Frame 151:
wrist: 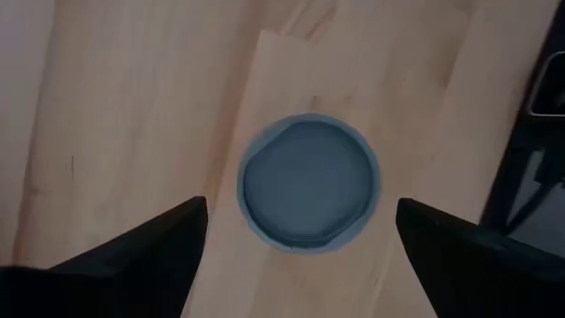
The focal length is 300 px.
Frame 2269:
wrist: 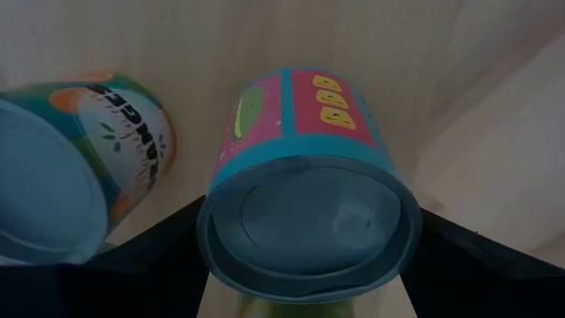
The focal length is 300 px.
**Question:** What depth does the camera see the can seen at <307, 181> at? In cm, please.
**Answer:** 9.0

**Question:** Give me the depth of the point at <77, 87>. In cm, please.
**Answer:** 10.9

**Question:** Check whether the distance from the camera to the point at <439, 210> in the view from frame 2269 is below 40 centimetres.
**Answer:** yes

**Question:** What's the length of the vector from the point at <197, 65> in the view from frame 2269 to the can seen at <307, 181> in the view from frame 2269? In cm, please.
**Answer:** 7.7

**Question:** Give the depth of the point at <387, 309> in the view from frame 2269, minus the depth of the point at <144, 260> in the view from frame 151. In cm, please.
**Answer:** 17.4

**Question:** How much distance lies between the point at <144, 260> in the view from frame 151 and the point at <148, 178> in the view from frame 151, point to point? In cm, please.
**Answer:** 16.8

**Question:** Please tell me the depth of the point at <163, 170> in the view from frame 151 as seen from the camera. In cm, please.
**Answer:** 21.8

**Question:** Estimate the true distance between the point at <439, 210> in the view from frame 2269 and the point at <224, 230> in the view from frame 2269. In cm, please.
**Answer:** 16.2

